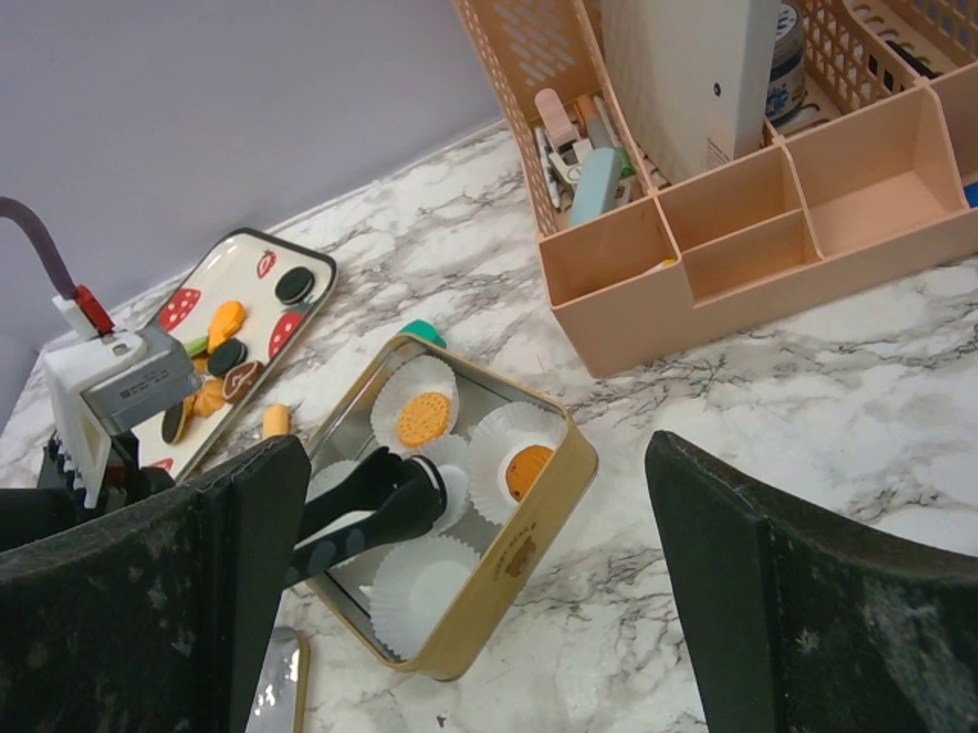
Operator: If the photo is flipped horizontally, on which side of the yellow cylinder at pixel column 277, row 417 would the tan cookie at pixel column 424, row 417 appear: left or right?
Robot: left
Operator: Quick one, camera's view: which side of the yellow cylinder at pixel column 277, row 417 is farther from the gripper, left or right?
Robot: left
